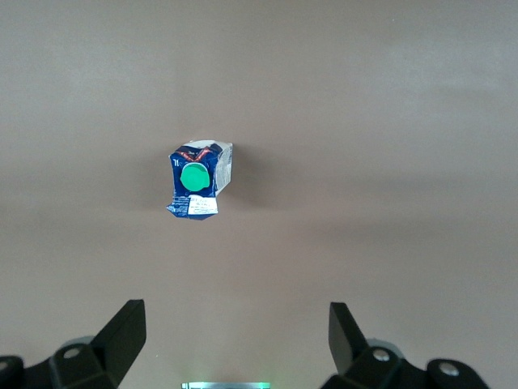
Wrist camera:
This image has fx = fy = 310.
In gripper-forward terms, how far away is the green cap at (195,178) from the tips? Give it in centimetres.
About 21.4 cm.
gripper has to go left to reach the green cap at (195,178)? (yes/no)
Yes.
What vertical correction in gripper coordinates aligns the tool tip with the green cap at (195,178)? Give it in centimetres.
Up 5.6 cm.
